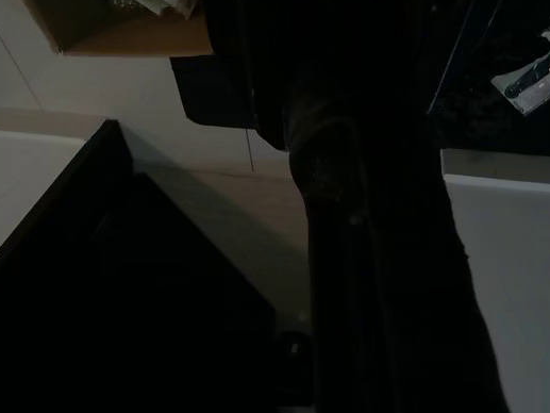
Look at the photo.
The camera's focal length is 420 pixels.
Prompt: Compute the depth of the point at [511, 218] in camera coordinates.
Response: I'd estimate 25.5 inches.

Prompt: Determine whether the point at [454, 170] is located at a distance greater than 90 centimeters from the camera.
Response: No

